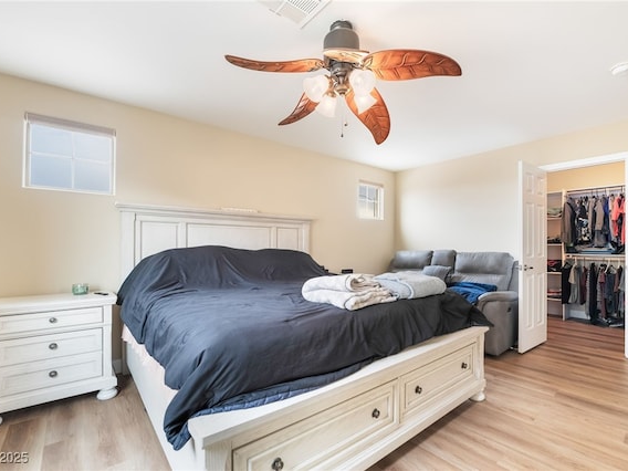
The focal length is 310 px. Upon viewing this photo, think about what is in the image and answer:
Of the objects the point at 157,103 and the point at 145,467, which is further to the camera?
the point at 157,103

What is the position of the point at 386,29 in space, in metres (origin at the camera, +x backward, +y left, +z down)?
(-1.87, -0.44, -1.25)

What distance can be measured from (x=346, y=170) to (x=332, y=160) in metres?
0.32

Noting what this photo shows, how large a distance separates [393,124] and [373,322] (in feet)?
7.89

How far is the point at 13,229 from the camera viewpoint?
248cm

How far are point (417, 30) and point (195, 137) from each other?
2.42 m

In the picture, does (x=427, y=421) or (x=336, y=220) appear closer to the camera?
(x=427, y=421)

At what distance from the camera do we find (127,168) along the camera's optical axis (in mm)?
2958

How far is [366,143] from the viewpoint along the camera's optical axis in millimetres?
3974

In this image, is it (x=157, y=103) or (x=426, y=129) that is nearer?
(x=157, y=103)

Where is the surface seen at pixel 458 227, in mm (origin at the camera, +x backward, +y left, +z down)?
(-4638, -2178, -125)

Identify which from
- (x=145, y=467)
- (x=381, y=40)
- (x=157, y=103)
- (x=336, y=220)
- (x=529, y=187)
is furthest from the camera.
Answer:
(x=336, y=220)

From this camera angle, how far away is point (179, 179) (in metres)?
3.26

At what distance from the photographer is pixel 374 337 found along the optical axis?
65.2 inches

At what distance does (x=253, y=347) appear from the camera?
4.13ft

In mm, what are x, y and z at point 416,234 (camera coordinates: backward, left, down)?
(-5198, -1728, -9)

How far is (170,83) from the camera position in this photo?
2564 mm

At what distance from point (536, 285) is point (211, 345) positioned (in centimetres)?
378

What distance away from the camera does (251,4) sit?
5.59 feet

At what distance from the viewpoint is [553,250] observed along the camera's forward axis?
5.27 metres

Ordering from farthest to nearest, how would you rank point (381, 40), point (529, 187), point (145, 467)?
point (529, 187)
point (381, 40)
point (145, 467)

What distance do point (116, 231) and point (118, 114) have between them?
3.59 ft

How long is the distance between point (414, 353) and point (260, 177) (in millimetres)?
2788
